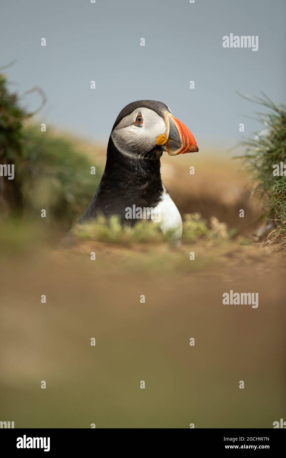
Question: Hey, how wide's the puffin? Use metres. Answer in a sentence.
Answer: My estimate is 0.117 meters.

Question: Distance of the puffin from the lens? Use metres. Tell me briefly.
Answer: Depth: 0.604 meters.

